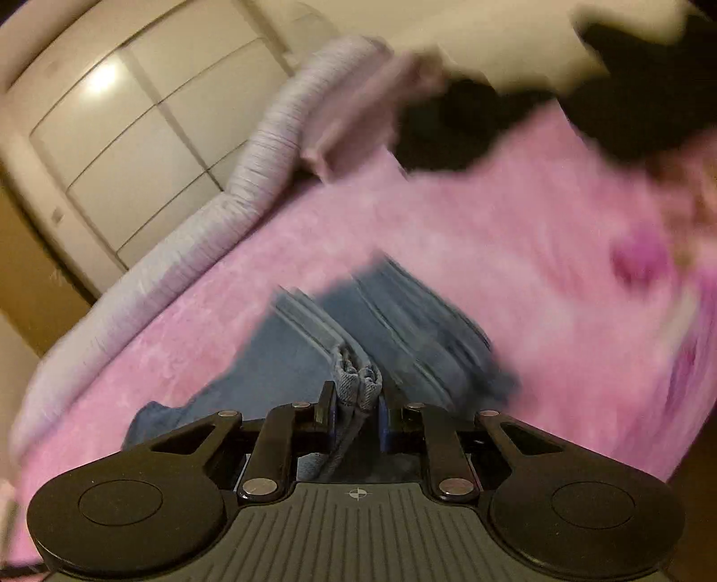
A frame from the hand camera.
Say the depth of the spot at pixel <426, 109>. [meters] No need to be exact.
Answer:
0.52 m.
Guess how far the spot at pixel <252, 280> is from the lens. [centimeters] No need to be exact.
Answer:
58 cm.
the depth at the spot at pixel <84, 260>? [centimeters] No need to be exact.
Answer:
186 cm.
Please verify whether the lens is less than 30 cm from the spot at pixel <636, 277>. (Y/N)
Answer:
Y.
